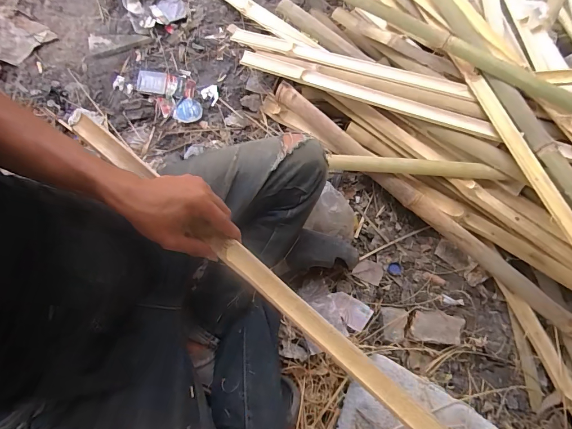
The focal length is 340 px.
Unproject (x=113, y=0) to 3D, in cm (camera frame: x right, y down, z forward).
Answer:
(-44.1, -54.8, 87.0)

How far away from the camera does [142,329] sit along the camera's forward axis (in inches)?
19.98

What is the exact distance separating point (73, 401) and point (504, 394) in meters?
0.805

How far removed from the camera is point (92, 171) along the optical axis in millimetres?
380

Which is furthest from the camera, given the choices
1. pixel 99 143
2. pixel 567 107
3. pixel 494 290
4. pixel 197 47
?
pixel 197 47

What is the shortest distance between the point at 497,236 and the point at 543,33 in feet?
1.793

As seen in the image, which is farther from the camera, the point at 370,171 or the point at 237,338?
the point at 370,171

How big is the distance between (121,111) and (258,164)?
47.7 cm

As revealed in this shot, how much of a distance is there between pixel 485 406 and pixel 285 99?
806 millimetres

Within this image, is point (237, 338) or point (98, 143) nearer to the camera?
point (98, 143)

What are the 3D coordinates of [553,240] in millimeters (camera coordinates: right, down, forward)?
(531, 51, 675)

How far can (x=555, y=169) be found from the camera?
666 millimetres

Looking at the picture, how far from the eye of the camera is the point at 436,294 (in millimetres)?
765

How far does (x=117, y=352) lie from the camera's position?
1.570 feet

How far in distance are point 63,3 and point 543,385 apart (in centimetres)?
144.3

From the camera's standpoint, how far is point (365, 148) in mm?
783

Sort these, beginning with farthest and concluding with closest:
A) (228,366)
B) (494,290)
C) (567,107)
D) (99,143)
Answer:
(494,290) > (567,107) > (228,366) > (99,143)

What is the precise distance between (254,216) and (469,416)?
1.795ft

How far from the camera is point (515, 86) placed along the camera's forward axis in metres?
0.726

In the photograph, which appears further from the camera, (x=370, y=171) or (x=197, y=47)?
(x=197, y=47)

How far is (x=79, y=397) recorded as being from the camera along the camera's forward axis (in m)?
0.439

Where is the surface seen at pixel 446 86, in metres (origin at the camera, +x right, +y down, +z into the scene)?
(0.359, -0.287, 0.763)

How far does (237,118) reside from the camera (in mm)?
852
